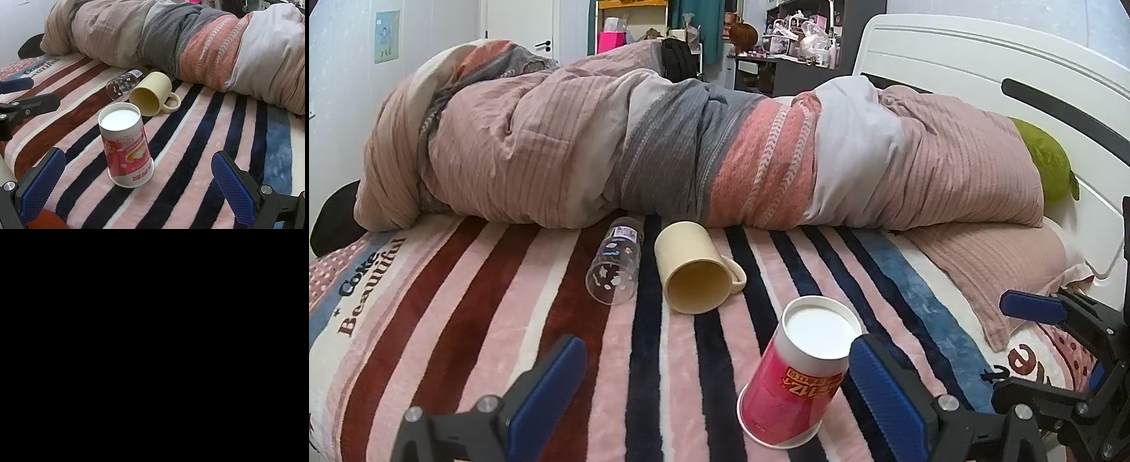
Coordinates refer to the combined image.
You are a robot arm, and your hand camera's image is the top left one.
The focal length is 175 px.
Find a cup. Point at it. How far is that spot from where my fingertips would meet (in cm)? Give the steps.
Where the fingertips would meet: at (137, 148), depth ≈ 12.9 cm
Cup: at (126, 145), depth ≈ 21.5 cm
Ahead = object depth - fingertip depth = 21.5 - 12.9 = 8.6 cm
Right of the fingertips ≈ -1.3 cm
Down from the fingertips ≈ 2.0 cm
Distance = √(ahead² + right² + down²) = √(8.6² + (-1.3)² + 2.0²) = 8.9 cm
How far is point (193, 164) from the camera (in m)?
0.281
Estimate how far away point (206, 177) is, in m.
0.254
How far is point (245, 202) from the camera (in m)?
0.062
